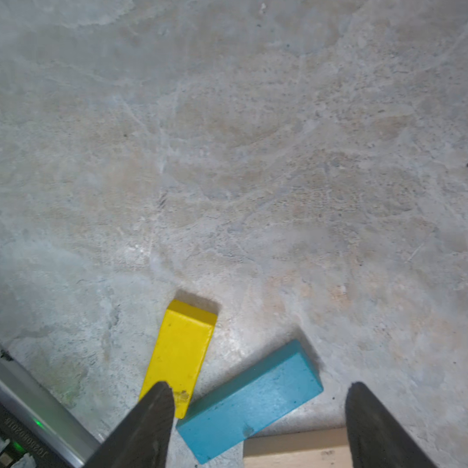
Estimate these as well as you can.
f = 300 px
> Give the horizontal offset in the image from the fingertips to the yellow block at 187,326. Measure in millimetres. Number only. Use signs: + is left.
41
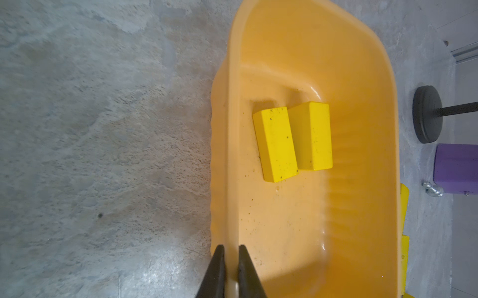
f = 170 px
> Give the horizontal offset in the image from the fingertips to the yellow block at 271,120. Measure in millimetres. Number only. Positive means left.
-35
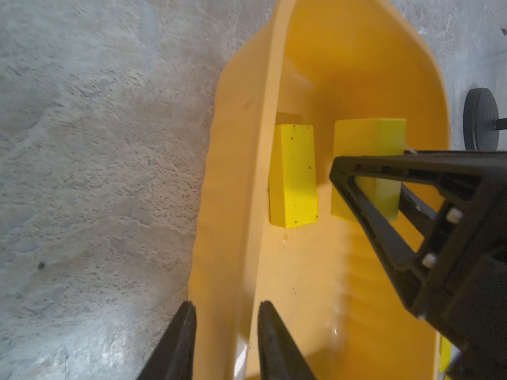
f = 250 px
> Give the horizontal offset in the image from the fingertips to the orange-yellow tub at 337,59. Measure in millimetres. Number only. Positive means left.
-74
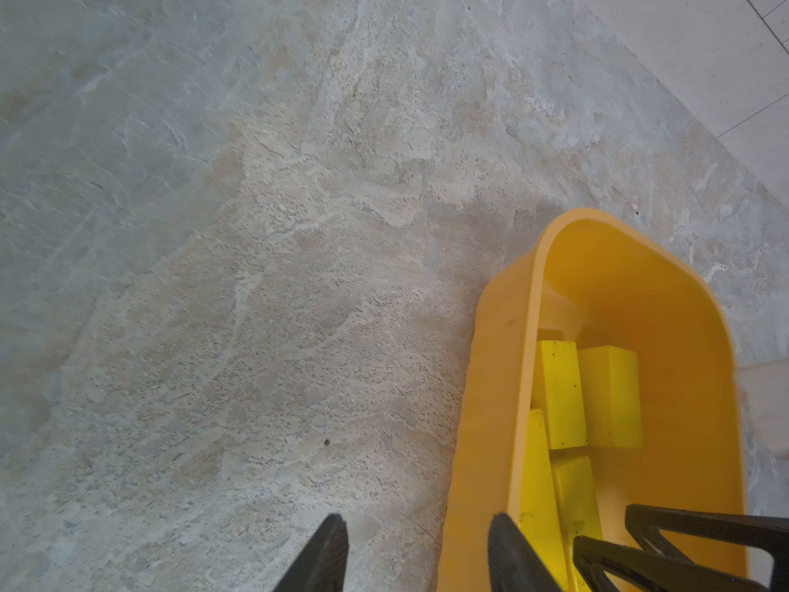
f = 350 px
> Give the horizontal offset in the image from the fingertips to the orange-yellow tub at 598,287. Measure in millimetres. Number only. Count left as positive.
-118
